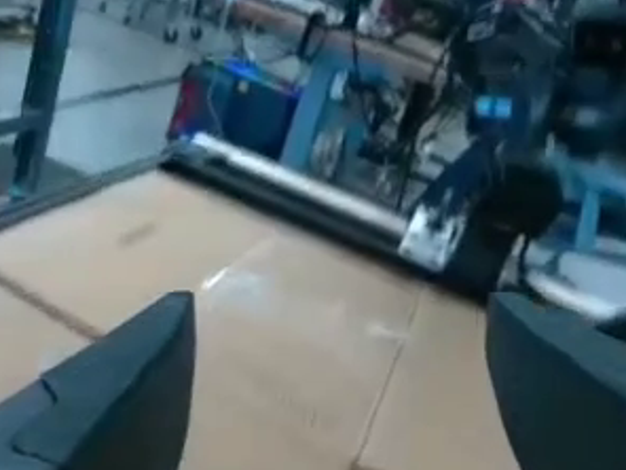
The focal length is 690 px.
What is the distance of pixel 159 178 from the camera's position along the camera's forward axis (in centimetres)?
76.9

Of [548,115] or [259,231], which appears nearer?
[548,115]

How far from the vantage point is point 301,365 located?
0.529m

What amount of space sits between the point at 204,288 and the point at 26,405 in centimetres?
51.7

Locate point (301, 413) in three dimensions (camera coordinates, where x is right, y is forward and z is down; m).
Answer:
(-0.009, 0.476, 0.122)

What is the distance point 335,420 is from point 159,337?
0.418 meters

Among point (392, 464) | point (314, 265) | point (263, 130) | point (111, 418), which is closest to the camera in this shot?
point (111, 418)

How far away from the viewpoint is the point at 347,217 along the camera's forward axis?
0.830m

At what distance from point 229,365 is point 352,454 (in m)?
0.107

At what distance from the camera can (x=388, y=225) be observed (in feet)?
2.781

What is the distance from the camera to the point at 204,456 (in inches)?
16.16

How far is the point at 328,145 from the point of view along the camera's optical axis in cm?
276.3

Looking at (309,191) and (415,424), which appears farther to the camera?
(309,191)

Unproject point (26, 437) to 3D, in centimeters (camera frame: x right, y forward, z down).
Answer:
(-2.6, 6.1, 1.8)

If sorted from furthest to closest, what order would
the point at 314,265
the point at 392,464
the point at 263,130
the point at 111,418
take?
the point at 263,130 → the point at 314,265 → the point at 392,464 → the point at 111,418

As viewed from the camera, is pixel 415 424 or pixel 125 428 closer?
pixel 125 428

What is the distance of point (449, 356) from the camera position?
0.624 metres

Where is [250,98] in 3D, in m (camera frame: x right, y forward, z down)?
(-0.257, 2.770, -0.558)

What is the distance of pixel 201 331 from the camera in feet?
1.718

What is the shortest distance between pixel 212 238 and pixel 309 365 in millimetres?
200

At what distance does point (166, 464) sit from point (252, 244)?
61.0 centimetres

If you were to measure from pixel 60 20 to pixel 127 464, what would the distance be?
204.8 centimetres

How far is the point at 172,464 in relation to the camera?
9.0 centimetres
